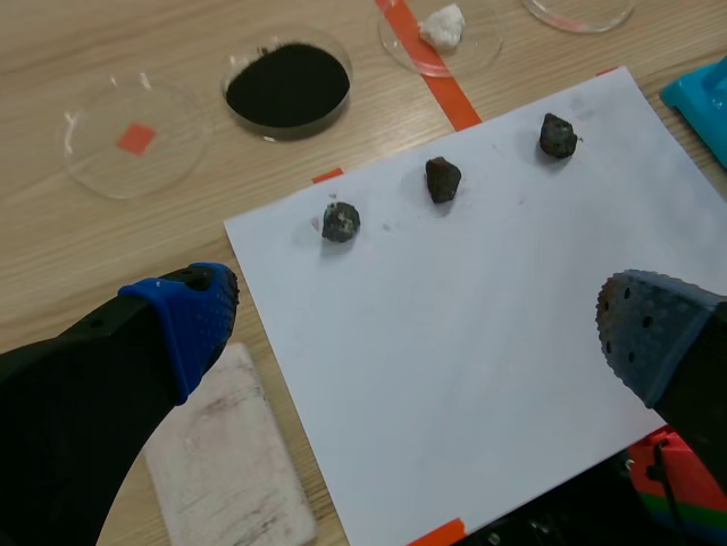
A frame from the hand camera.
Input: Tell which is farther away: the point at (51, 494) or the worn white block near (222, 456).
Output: the worn white block near (222, 456)
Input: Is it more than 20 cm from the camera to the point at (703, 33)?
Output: yes
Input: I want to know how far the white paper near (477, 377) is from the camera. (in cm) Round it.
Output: ~24 cm
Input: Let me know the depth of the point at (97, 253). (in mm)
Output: ~260 mm
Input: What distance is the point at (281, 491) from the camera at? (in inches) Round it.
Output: ~8 in
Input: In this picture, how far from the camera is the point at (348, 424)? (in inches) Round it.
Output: ~9 in
